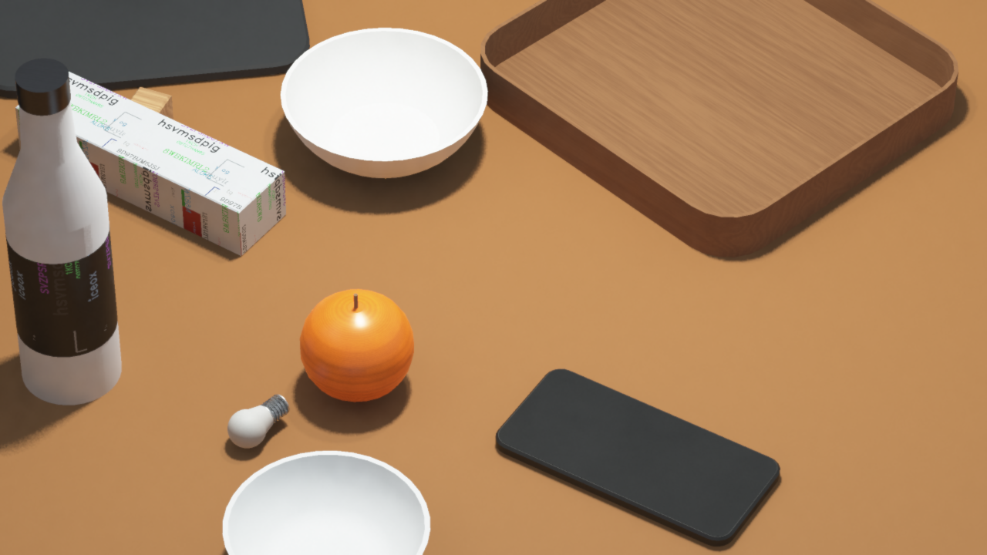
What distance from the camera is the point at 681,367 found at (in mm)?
2121

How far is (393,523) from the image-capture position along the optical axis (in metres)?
2.008

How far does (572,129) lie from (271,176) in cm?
19.7

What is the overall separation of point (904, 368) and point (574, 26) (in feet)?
1.239

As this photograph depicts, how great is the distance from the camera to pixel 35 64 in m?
1.964

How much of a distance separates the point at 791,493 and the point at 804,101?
35.3 centimetres

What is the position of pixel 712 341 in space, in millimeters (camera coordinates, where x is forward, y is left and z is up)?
(2138, -134, -39)

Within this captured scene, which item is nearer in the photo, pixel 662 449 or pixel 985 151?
pixel 662 449

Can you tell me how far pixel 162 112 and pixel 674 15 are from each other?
0.358 m

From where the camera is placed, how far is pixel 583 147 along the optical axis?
223.6 cm

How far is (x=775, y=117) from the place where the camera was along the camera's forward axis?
2.288 meters

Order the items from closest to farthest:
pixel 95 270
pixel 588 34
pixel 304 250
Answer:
pixel 95 270
pixel 304 250
pixel 588 34

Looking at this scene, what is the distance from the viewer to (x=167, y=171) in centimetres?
219.1

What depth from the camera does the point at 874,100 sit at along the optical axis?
2302 mm

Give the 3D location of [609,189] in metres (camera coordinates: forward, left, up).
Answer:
(2.237, -0.074, 0.056)

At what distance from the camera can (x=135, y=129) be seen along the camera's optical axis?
222.1cm

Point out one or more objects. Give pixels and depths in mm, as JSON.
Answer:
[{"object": "phone", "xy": [638, 456], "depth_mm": 2054}, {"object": "bowl", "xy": [384, 101], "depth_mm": 2293}]

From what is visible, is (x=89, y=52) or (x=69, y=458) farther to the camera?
(x=89, y=52)
